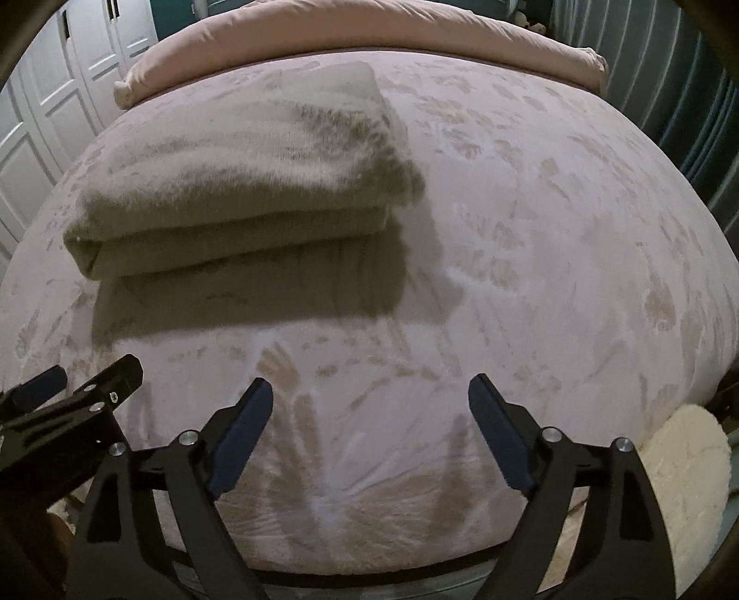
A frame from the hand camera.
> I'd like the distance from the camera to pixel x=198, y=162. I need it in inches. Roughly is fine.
5 in.
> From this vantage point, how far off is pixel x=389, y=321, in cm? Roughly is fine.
15 cm.
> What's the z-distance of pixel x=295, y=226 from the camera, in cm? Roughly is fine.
16 cm.
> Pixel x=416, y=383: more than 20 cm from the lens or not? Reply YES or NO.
NO.
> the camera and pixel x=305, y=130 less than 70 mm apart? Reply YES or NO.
NO.
